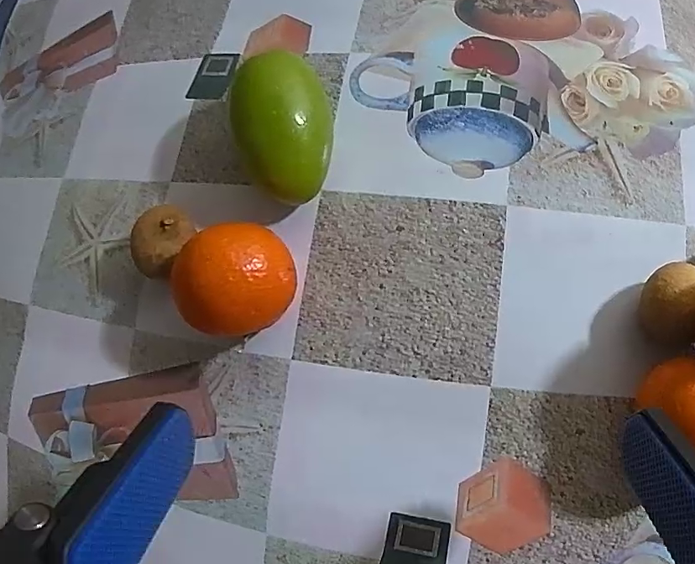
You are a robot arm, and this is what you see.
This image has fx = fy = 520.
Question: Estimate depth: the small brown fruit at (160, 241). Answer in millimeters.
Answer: 168

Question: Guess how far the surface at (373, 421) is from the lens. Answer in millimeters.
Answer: 160

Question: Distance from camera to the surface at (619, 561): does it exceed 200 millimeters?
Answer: no

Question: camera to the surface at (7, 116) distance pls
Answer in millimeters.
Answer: 238

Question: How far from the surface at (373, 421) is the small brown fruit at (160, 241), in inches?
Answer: 3.6

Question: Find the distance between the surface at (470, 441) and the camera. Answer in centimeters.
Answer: 15.1

